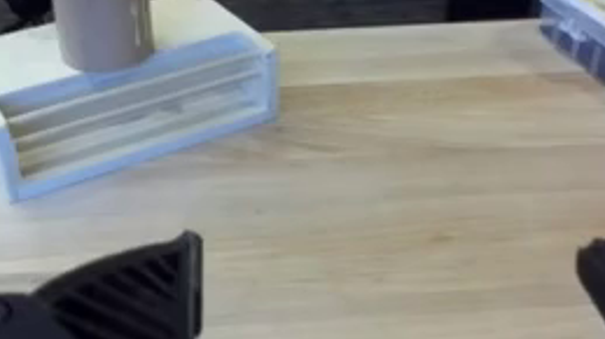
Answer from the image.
- farther item, the point at (409, 5) vs the point at (554, 251): the point at (409, 5)
- farther item, the point at (190, 50) vs the point at (533, 24): the point at (533, 24)
- farther item, the point at (398, 36) vs the point at (451, 167): the point at (398, 36)
- sensor-to-point at (339, 223) distance: 0.472 m
